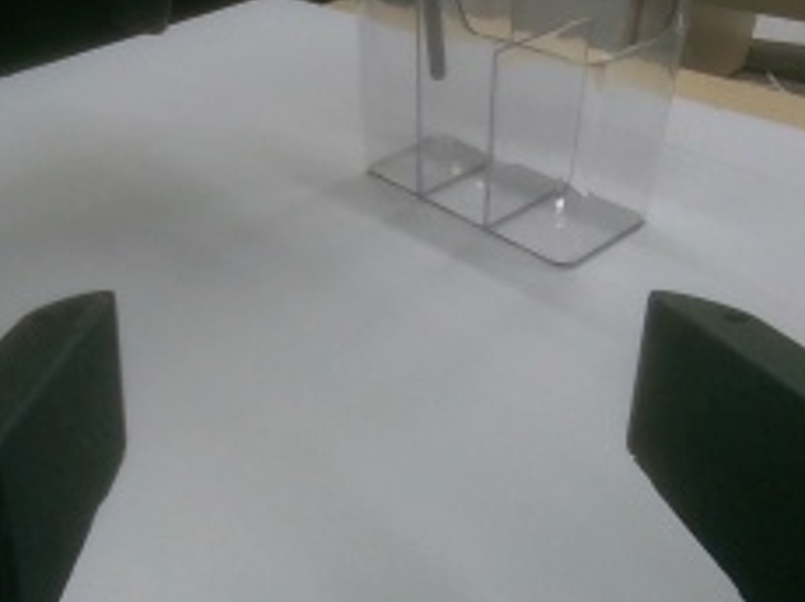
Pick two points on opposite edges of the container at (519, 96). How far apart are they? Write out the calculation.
Actual span ≈ 13.1 cm
Edges: (362, 77), (666, 128)
Apparent span = √((666 − 362)² + (128 − 77)²) = 308 px
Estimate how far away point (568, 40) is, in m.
0.317
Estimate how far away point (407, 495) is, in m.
0.225
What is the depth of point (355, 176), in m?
0.386
